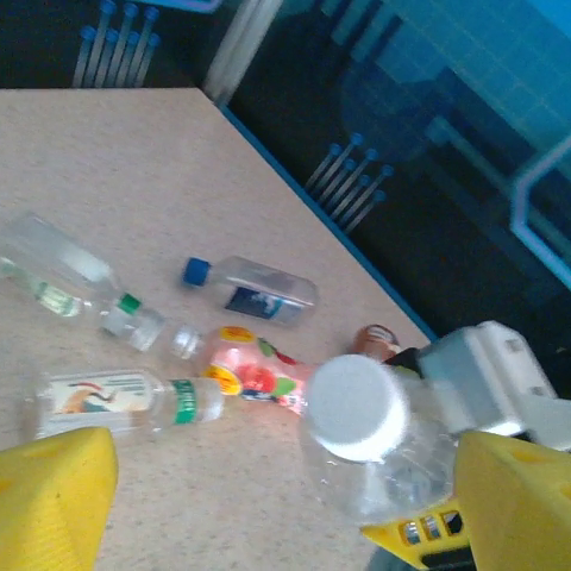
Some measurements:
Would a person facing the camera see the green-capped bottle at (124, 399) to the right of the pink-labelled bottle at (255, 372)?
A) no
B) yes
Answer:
B
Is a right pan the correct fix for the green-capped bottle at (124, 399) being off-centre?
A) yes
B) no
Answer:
B
